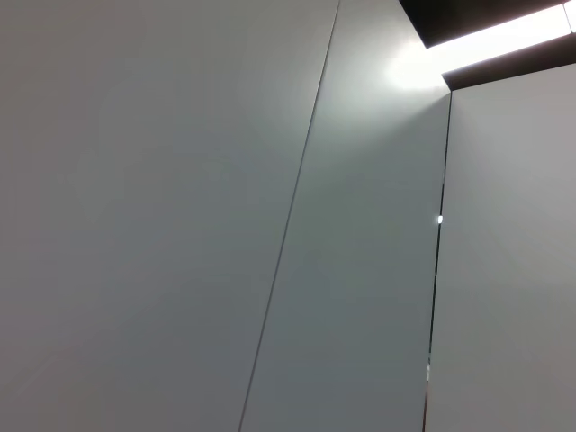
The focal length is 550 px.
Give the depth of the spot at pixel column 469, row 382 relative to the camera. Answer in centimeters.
83.2 centimeters
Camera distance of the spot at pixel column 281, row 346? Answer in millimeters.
601 millimeters
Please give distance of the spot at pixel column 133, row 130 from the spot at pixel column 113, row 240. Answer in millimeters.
96 millimeters
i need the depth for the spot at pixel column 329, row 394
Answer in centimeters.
66.7 centimeters
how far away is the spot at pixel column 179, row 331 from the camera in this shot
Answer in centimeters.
48.7 centimeters
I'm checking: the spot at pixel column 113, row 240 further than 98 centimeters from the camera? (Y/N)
N
